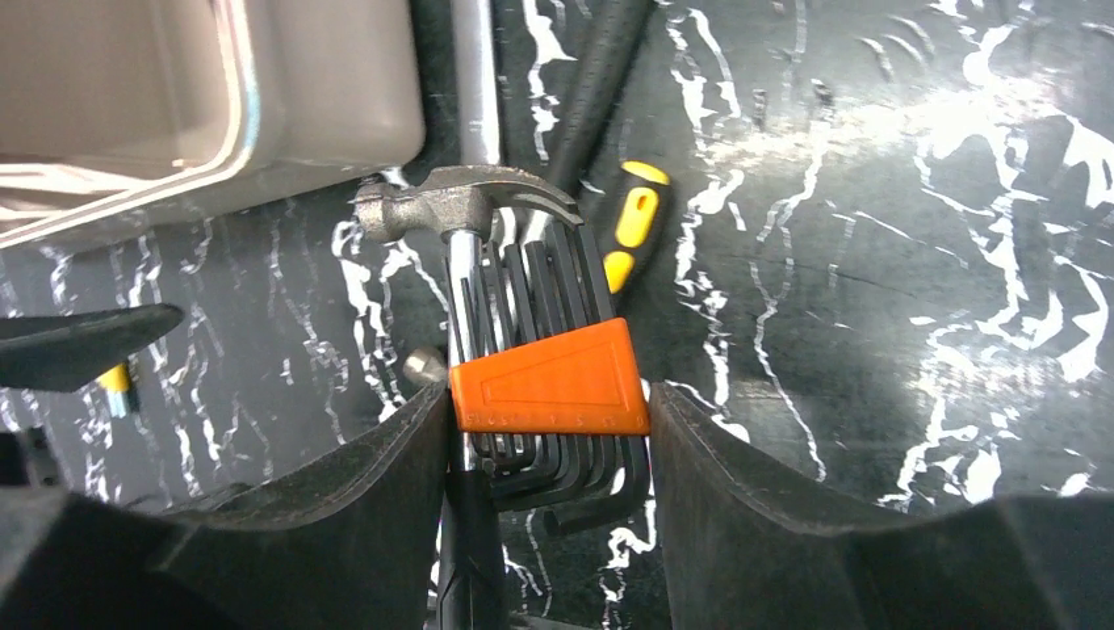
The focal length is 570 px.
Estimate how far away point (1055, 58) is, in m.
0.173
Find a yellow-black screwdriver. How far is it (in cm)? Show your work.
Position in the image: (640, 196)
Edges: (598, 218), (657, 240)
Size in pixels = √((657 − 598)² + (240 − 218)²) = 63 px
Actual size ≈ 2.6 cm
Distance from the camera = focal length × actual size / size in pixels = 570 × 2.6 / 63 = 23.5 cm
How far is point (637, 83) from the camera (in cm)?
22.9
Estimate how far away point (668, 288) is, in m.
0.237
